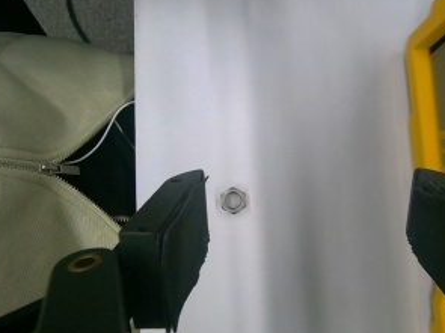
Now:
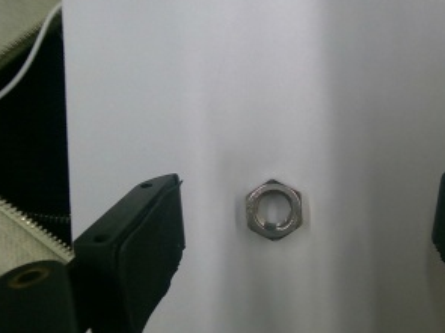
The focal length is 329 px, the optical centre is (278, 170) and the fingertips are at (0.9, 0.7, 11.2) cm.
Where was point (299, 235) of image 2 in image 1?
[245, 213]
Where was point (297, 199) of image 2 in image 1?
[243, 196]
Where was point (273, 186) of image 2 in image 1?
[233, 189]
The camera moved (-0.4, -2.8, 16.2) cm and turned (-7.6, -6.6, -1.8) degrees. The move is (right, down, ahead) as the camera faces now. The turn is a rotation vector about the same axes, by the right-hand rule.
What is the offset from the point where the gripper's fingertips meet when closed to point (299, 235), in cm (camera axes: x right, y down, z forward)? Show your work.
Same point in image 1: (245, 213)
Lens distortion: small
Without the rotation = (245, 213) rotated by (7.6, 6.6, 1.8) degrees = (283, 169)
Shift in y = 169 − 235 = -66 px
Pixels from centre = 169 − 170 = -1 px
Depth = (focal length × move down − pixels from centre × move ahead) ÷ shift = (329 × (-2.8) − (-1) × 16.2) ÷ (-66) = (-921.2 − (-16.2)) ÷ (-66) = -905 ÷ (-66) = 13.7 cm
Right of the camera = (x − centre x) × depth ÷ focal length = (299 − 278) × 13.7 ÷ 329 = 0.9 cm
Down from the camera = (y − centre y) × depth ÷ focal length = (235 − 170) × 13.7 ÷ 329 = 2.7 cm
From the fingertips = (right, down, depth) − fingertips = (0.9, 2.7, 13.7) − (0.9, 0.7, 11.2) = (0.0, 2.0, 2.5) cm
Between the fingers? no
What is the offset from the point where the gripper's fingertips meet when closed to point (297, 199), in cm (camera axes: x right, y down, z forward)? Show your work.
Same point in image 1: (243, 196)
Lens distortion: small
Without the rotation = (243, 196) rotated by (7.6, 6.6, 1.8) degrees = (281, 152)
Shift in y = 152 − 199 = -47 px
Pixels from centre = 152 − 170 = -18 px
Depth = (focal length × move down − pixels from centre × move ahead) ÷ shift = (329 × (-2.8) − (-18) × 16.2) ÷ (-47) = (-921.2 − (-291.6)) ÷ (-47) = -629.6 ÷ (-47) = 13.4 cm
Right of the camera = (x − centre x) × depth ÷ focal length = (297 − 278) × 13.4 ÷ 329 = 0.8 cm
Down from the camera = (y − centre y) × depth ÷ focal length = (199 − 170) × 13.4 ÷ 329 = 1.2 cm
From the fingertips = (right, down, depth) − fingertips = (0.8, 1.2, 13.4) − (0.9, 0.7, 11.2) = (-0.1, 0.5, 2.2) cm
Between the fingers? no
